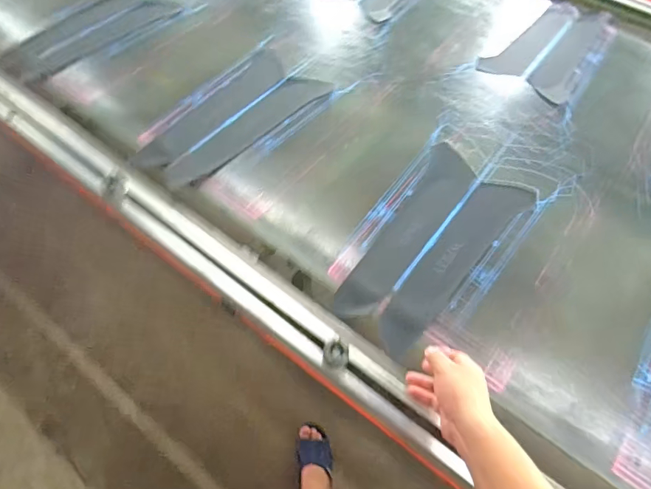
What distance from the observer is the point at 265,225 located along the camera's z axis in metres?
0.782

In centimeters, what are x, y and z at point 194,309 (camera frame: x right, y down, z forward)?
(-43.7, 21.6, 141.6)

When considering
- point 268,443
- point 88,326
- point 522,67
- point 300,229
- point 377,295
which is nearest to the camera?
point 377,295

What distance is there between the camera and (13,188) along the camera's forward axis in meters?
1.728

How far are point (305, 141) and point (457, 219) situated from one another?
1.154ft

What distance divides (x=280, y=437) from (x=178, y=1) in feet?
4.163

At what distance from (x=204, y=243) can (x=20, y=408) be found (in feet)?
3.440

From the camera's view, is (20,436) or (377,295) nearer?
(377,295)

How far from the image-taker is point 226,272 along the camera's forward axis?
2.288 ft

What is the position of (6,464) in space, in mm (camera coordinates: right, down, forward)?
(-908, 625, 1207)

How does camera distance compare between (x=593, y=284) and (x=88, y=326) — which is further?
(x=88, y=326)

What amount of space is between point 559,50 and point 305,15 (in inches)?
26.08

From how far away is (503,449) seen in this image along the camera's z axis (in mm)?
402

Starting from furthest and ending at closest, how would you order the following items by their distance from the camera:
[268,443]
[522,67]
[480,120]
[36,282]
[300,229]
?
[36,282] → [268,443] → [522,67] → [480,120] → [300,229]

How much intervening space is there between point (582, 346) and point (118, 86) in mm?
1140

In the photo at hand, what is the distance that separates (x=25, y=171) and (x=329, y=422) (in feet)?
5.186

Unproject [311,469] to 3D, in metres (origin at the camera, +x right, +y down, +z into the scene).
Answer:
(-0.038, 0.633, 1.196)

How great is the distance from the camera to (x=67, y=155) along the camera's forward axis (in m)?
0.841

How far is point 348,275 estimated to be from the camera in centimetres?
72.5

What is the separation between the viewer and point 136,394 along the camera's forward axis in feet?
4.428

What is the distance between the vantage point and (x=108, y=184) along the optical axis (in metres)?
0.767

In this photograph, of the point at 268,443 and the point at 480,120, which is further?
the point at 268,443

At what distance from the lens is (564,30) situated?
111.4cm
